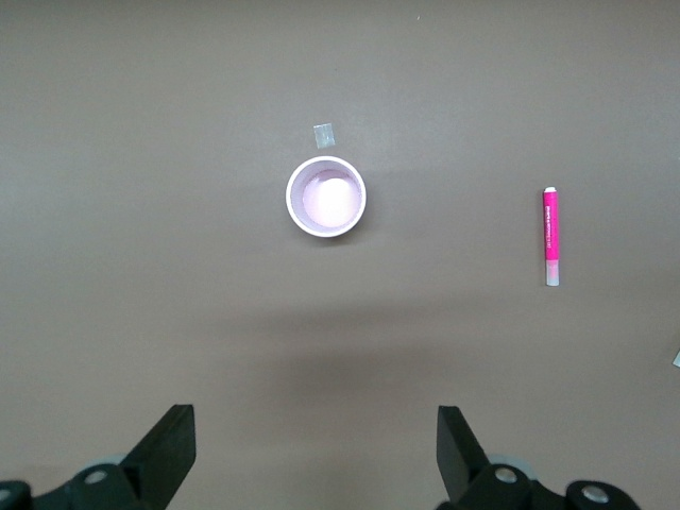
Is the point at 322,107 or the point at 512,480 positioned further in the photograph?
the point at 322,107

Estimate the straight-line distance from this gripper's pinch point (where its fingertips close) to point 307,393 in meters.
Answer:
0.451

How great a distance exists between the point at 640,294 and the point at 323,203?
45.1 cm

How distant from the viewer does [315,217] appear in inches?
21.29

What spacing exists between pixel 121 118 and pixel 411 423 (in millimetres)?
583

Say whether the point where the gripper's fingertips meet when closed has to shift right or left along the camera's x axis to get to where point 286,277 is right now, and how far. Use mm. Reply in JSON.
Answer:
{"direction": "left", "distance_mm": 68}

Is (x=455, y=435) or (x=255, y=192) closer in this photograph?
(x=455, y=435)

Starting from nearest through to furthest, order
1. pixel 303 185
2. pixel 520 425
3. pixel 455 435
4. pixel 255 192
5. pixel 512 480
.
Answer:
1. pixel 512 480
2. pixel 455 435
3. pixel 303 185
4. pixel 255 192
5. pixel 520 425

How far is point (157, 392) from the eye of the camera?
600 millimetres

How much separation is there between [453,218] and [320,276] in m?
0.196

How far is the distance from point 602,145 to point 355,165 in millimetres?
324

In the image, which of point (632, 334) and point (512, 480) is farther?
point (632, 334)

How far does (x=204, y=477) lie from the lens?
61.8 cm

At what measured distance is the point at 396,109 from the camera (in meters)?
0.534

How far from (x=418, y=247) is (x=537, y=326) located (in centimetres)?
20.2

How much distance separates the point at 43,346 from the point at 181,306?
0.716 feet

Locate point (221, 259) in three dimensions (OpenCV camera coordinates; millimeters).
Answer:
(-168, 0, 569)

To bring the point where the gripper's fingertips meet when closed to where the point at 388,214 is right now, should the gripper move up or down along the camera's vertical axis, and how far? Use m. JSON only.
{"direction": "up", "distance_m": 0.123}

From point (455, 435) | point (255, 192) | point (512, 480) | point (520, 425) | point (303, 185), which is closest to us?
point (512, 480)

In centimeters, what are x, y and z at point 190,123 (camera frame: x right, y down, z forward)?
(-20.2, -18.0, 54.3)

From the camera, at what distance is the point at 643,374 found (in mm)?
576

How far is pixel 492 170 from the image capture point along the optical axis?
21.34 inches

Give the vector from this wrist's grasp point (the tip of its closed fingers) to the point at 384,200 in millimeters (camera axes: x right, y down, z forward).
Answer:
(65, -142, 387)

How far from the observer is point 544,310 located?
0.567 meters

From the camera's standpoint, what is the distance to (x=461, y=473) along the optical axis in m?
0.118

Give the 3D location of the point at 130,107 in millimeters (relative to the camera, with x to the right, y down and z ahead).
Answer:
(-283, -201, 542)

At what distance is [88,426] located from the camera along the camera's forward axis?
2.004ft
